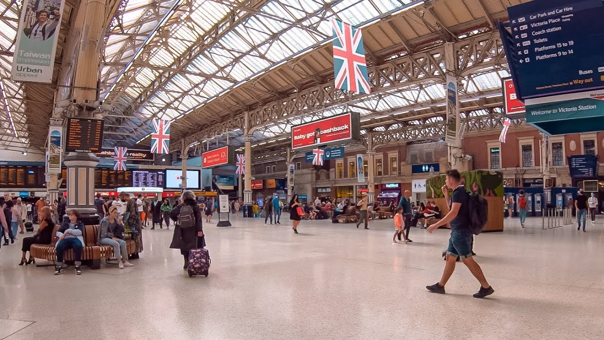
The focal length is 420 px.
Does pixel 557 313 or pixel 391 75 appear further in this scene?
pixel 391 75

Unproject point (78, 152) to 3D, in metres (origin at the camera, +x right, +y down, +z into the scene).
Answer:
(-5.17, -0.41, 9.70)

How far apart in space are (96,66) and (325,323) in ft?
29.1

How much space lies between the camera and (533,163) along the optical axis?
32875 mm

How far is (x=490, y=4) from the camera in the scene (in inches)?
592

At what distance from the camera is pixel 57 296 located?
5598 mm

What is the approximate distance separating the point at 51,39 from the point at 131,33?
585cm

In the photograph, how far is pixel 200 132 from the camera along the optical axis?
36.2m

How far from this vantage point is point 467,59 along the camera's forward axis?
55.8 feet

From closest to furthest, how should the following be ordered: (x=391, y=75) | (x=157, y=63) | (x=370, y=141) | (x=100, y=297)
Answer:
(x=100, y=297) < (x=391, y=75) < (x=157, y=63) < (x=370, y=141)

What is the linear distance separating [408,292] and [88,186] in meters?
7.59

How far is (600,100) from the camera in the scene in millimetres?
6902

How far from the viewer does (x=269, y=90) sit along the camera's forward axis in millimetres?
25438

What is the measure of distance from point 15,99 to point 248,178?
17.4m

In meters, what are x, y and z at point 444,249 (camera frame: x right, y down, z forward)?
(3.35, 1.87, 9.88)

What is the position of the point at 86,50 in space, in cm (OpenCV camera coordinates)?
(-508, -282, 988)

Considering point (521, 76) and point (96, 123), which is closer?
point (521, 76)

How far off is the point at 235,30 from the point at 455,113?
1067 cm

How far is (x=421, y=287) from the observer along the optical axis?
19.2 feet

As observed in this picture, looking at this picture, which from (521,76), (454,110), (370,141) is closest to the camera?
(521,76)

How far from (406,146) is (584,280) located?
115ft

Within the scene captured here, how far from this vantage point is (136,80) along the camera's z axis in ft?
88.9
